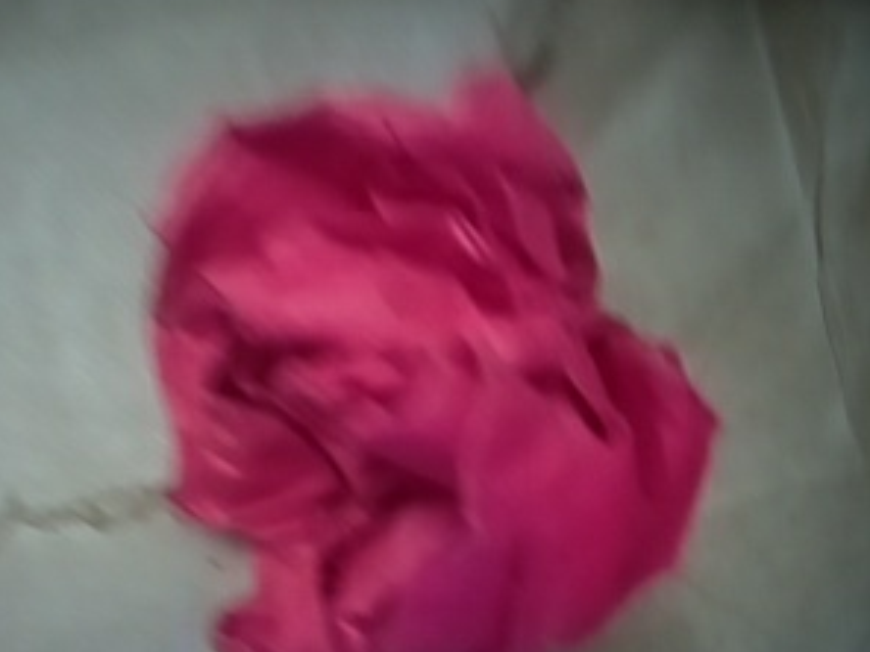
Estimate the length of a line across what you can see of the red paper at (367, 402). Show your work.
True size ≈ 5.0 cm
Edge pixels: (173, 432), (673, 357)
Size in the image = √((673 - 173)² + (432 - 357)²) = 506 px
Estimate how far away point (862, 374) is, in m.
0.13
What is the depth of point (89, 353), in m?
0.12
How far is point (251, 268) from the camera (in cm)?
7.9
